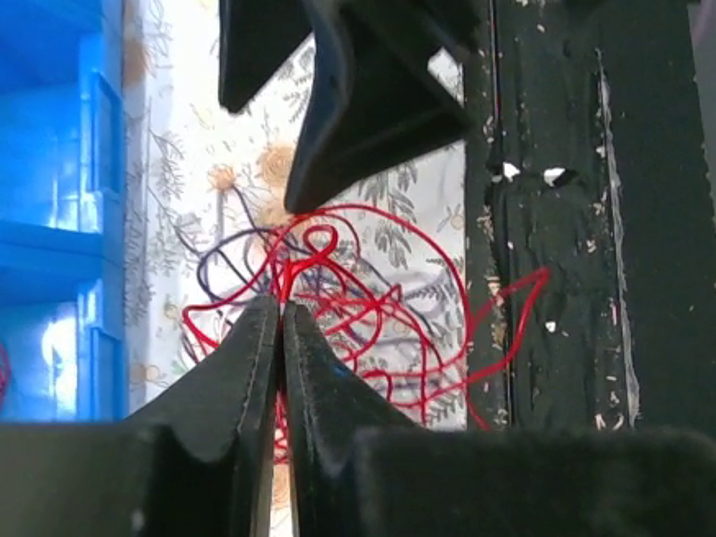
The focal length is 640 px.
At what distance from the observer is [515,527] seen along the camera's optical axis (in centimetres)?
3.2

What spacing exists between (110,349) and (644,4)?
0.394 meters

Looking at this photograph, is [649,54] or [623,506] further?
[649,54]

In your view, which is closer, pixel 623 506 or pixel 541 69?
pixel 623 506

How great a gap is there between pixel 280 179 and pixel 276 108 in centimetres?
4.9

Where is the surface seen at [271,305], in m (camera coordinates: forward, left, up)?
(0.138, 0.019, -0.008)

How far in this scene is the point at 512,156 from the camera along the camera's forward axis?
410 millimetres

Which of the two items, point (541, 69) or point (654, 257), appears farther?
point (541, 69)

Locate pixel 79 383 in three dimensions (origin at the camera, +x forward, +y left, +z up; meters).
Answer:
(0.329, 0.148, -0.061)

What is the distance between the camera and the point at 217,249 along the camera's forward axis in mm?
398

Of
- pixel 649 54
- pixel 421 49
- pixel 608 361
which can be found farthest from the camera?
pixel 649 54

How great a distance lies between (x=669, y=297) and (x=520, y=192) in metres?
0.102

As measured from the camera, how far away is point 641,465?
0.115ft

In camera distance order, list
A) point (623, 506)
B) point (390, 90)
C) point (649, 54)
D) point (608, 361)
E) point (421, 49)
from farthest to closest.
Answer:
point (649, 54) > point (608, 361) > point (390, 90) > point (421, 49) > point (623, 506)

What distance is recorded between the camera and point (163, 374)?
0.384m

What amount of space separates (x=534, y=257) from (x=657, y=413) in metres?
0.107

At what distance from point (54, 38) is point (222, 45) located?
17.5cm

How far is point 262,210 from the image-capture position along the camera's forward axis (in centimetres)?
40.2

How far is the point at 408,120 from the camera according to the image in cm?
22.9

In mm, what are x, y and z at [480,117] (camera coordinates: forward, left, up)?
(417, -78, 97)

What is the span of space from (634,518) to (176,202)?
39.7 centimetres

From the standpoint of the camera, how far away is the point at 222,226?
40.1cm

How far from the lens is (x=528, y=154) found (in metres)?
0.409
